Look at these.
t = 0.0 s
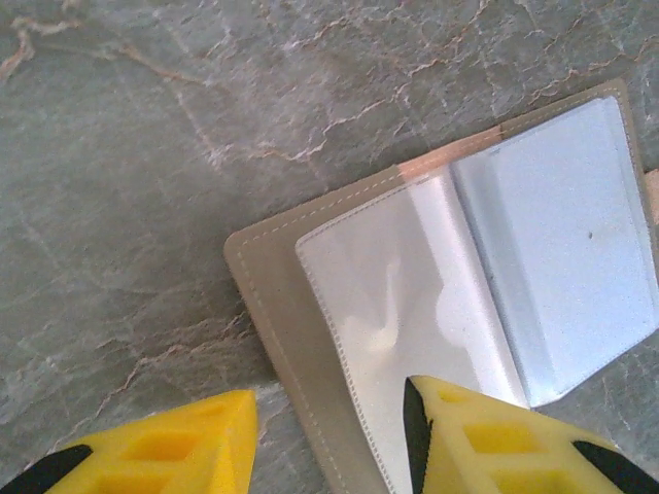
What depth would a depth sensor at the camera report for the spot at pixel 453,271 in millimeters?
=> 138 millimetres
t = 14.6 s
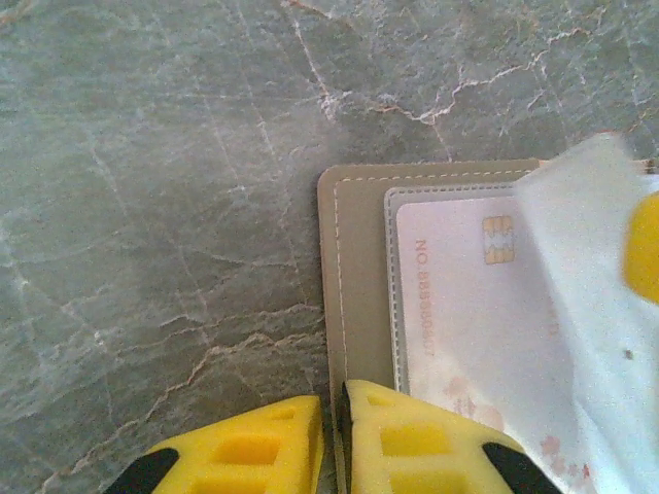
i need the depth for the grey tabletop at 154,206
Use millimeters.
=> 84 millimetres
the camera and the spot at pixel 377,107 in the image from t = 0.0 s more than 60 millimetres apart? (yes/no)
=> yes
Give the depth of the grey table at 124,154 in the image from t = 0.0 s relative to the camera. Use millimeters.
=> 108 millimetres
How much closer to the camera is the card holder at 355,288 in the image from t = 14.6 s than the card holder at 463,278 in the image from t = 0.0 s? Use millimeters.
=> 43 millimetres
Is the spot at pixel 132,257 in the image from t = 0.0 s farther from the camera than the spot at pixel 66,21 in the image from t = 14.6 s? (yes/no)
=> yes
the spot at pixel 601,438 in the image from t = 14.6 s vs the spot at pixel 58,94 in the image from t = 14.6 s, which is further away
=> the spot at pixel 601,438 in the image from t = 14.6 s
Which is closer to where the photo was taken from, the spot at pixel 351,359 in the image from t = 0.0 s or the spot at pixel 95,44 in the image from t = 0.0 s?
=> the spot at pixel 95,44 in the image from t = 0.0 s
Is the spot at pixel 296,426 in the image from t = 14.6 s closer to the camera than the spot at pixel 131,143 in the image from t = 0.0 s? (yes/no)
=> yes
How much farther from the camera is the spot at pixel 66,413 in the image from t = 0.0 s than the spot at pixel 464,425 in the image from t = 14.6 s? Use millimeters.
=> 41 millimetres
